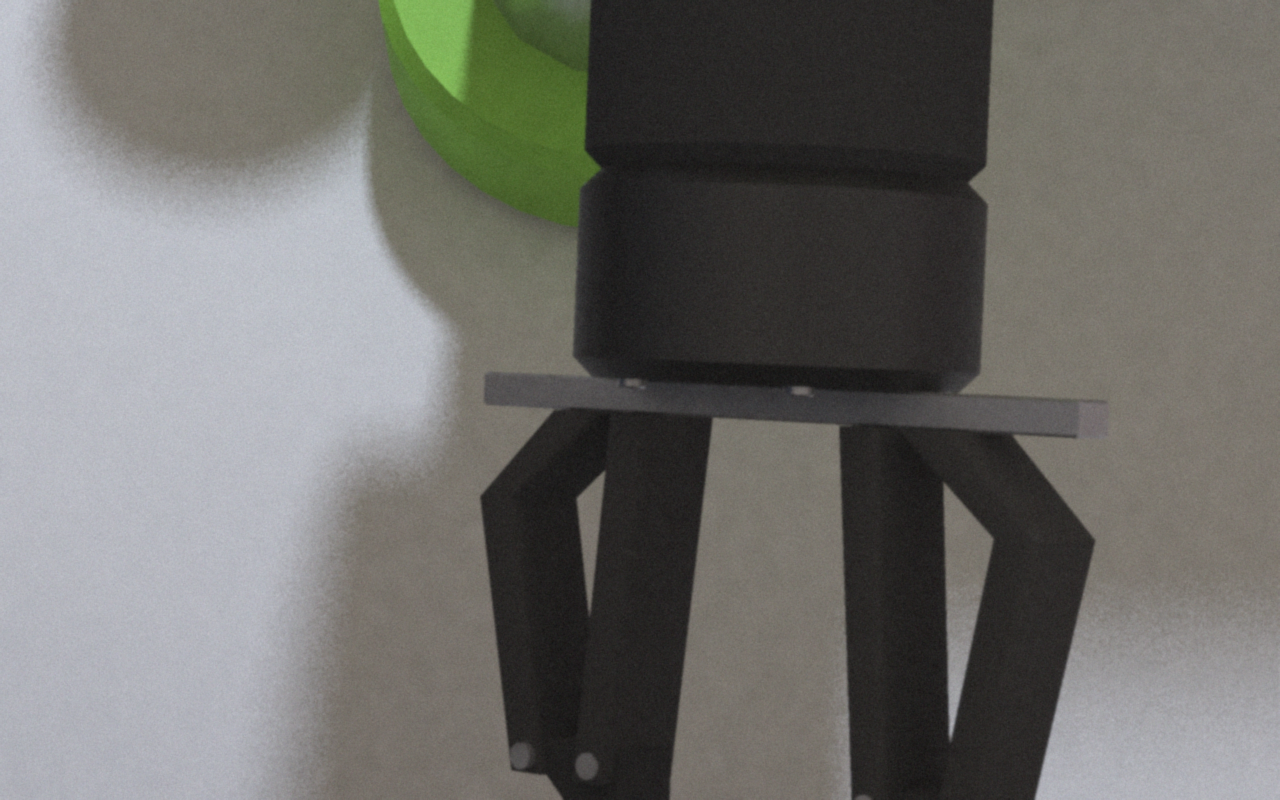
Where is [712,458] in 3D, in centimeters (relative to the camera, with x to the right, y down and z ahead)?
(1.8, 1.5, 73.7)

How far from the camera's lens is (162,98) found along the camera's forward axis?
2.580 ft

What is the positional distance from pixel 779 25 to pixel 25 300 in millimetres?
358

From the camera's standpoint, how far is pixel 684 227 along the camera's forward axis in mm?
457

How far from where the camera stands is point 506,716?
51.1 cm

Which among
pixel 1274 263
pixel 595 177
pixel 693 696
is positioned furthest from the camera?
pixel 1274 263

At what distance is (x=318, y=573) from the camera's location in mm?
725

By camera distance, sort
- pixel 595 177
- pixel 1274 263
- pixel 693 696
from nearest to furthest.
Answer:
1. pixel 595 177
2. pixel 693 696
3. pixel 1274 263

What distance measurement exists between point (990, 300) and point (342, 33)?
0.627 feet

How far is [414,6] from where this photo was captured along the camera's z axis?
756 mm

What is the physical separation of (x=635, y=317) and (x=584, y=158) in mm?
277

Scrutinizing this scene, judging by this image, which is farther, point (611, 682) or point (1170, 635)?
point (1170, 635)

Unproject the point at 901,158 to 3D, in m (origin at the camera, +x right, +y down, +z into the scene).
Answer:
(0.041, -0.038, 0.459)

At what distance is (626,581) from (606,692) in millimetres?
19

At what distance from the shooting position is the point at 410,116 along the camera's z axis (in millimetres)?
778

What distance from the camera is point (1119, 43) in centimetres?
78.8

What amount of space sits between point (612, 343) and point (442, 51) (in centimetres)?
29.8

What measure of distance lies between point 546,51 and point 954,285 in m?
0.299

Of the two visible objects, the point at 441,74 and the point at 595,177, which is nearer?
the point at 595,177

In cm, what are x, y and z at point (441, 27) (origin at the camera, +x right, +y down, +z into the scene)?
(-5.1, -9.6, 75.3)

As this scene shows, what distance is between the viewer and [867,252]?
1.494ft

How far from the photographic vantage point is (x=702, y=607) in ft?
2.358
